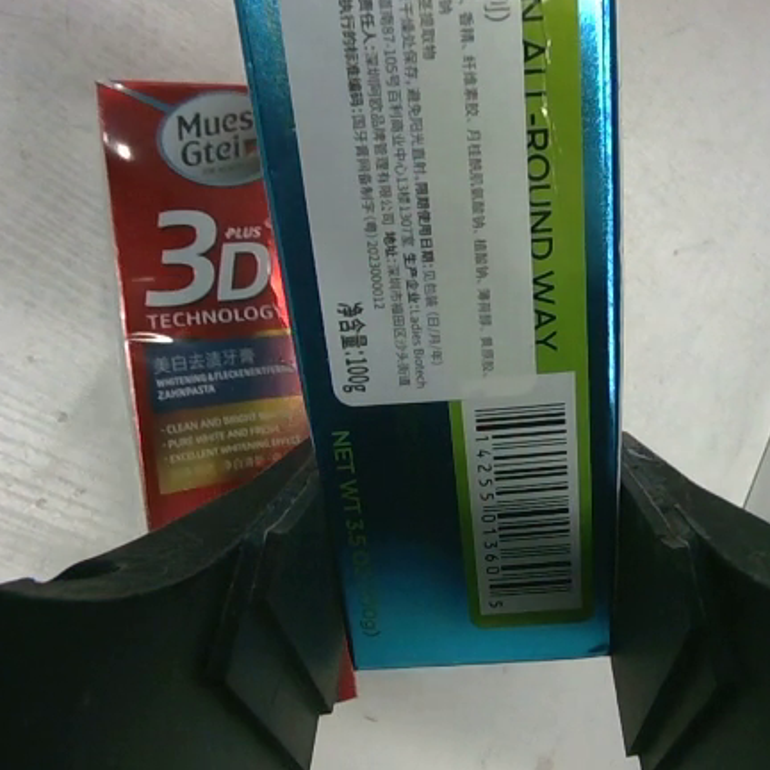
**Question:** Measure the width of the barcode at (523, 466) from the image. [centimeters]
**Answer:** 1.7

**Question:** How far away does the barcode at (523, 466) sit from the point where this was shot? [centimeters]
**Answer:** 10.7

